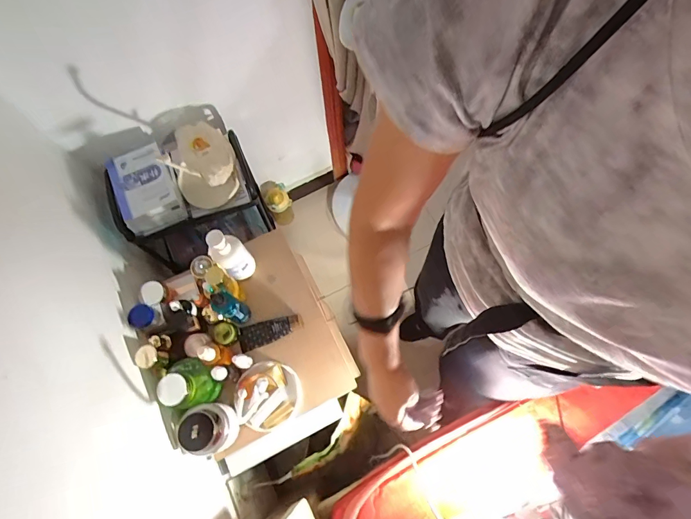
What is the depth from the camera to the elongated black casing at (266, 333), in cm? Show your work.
Edge pixels: (238, 341), (301, 320)
Physical span parallel to the image plane ≈ 15.9 cm
Apparent span = √((301 − 238)² + (341 − 320)²) = 66 px
Focal length ≈ 390 px
Depth = focal length × physical span / apparent span = 390 × 15.9 / 66 = 94.0 cm
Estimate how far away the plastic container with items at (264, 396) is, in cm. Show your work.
Edge pixels: (268, 360), (268, 432)
Physical span parallel to the image plane ≈ 16.0 cm
Apparent span = 432 − 360 = 72 px
Depth = focal length × physical span / apparent span = 390 × 16.0 / 72 = 86.7 cm
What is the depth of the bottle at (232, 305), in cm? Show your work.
Edge pixels: (211, 295), (249, 320)
Physical span parallel to the image plane ≈ 10.4 cm
Apparent span = √((249 − 211)² + (320 − 295)²) = 45 px
Depth = focal length × physical span / apparent span = 390 × 10.4 / 45 = 90.1 cm
